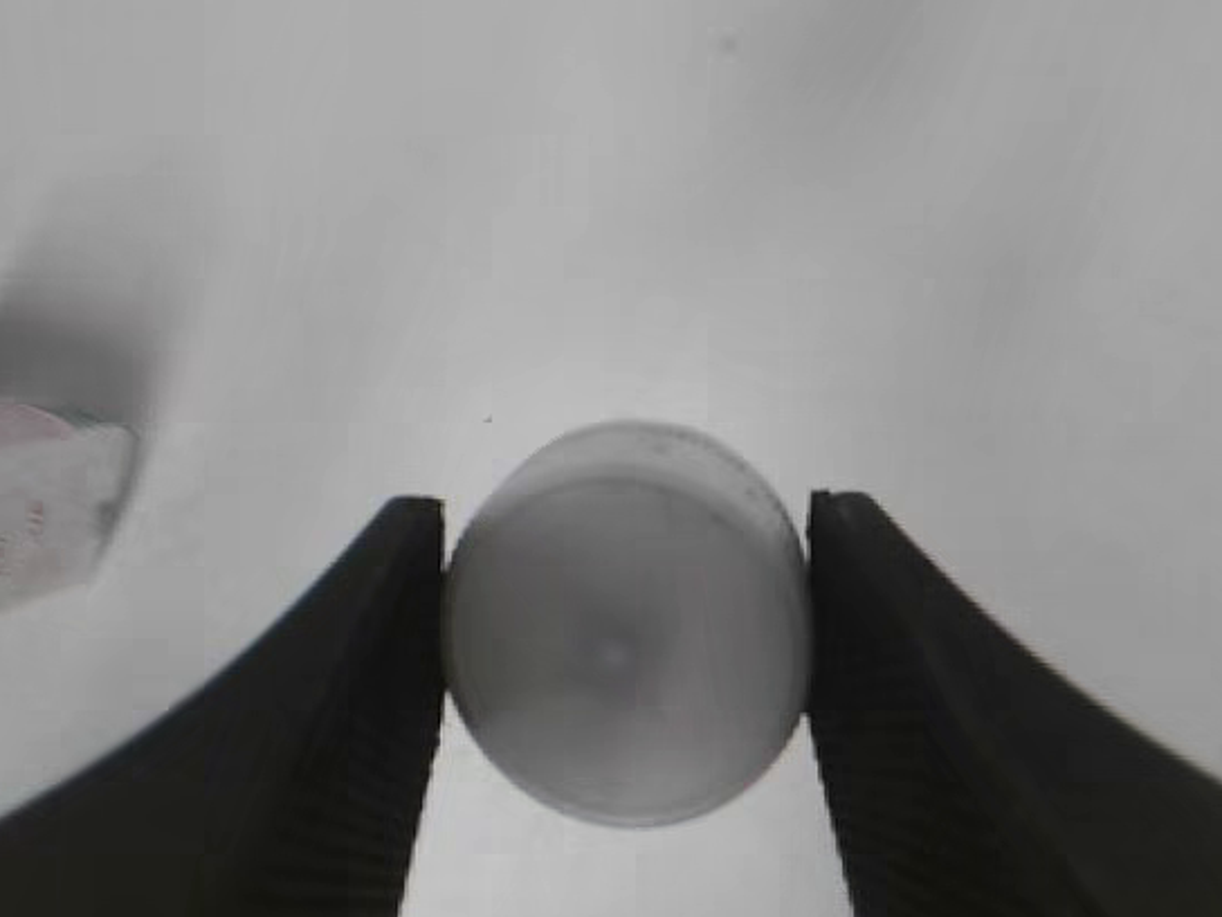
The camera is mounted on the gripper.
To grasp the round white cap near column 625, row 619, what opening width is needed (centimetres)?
~3.6 centimetres.

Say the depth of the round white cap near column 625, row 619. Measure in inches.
~4.1 inches.

